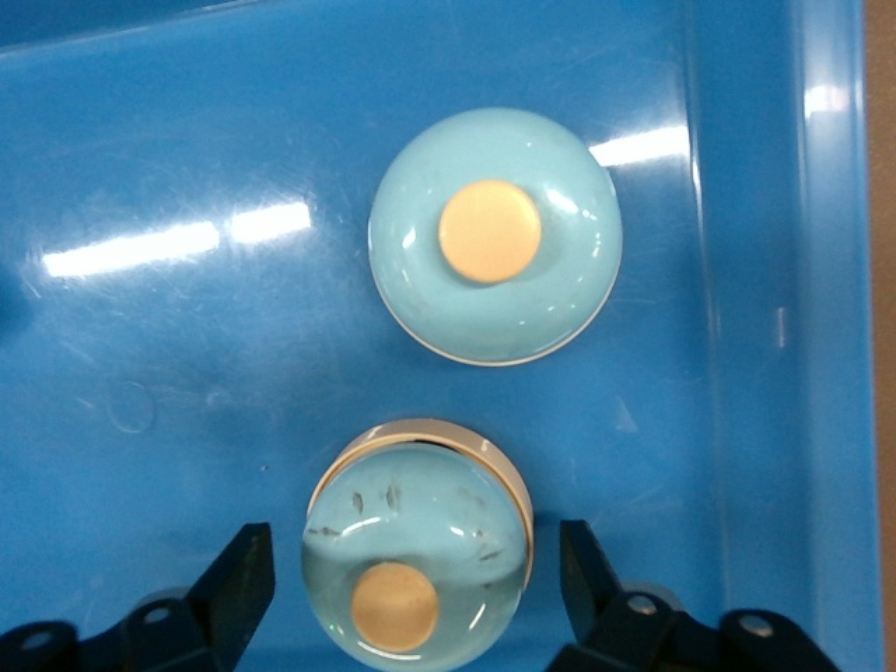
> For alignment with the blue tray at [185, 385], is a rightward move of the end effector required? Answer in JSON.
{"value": false}
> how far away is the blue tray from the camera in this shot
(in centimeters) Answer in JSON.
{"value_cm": 16.3}
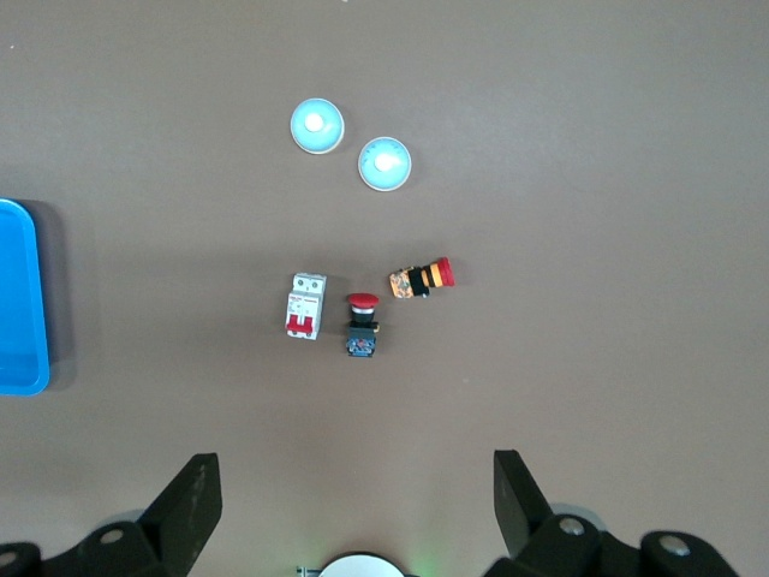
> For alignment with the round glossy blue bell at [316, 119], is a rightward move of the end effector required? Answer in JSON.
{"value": false}
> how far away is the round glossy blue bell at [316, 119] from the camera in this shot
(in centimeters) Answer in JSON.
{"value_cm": 52.7}
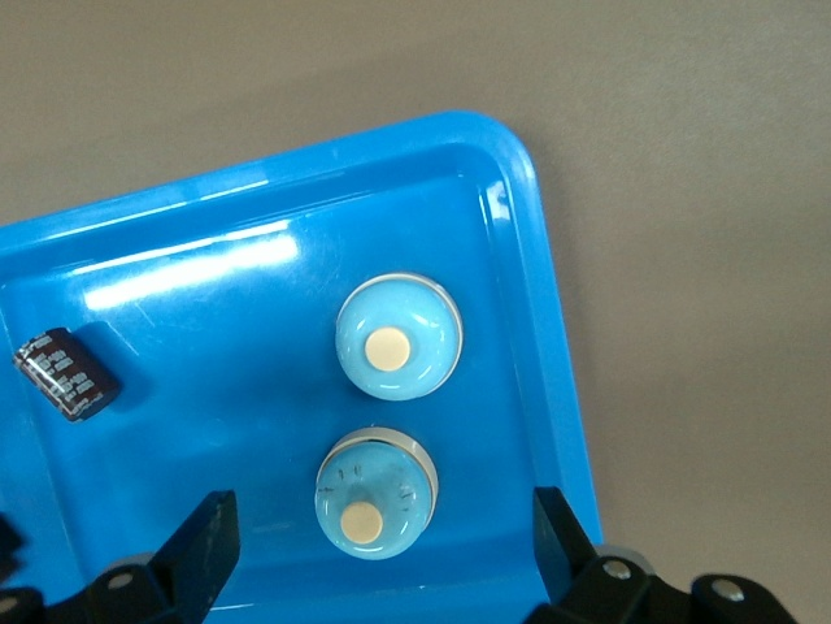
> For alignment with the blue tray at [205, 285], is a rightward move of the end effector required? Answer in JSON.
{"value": false}
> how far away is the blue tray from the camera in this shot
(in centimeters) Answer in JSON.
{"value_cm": 27.2}
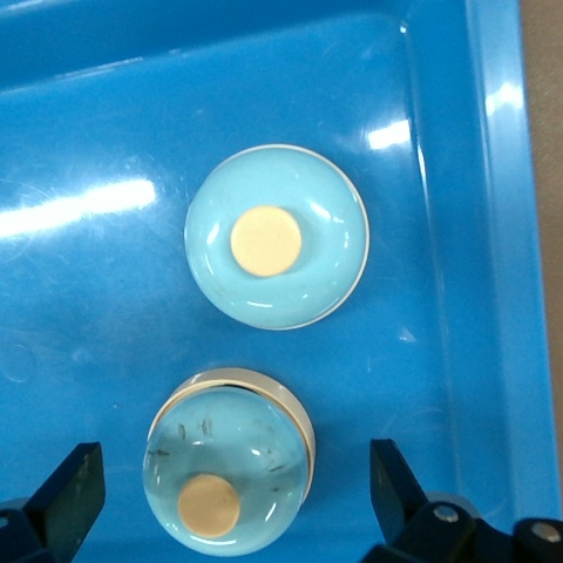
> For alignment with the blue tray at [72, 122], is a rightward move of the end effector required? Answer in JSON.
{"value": false}
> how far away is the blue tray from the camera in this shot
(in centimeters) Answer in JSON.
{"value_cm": 17.3}
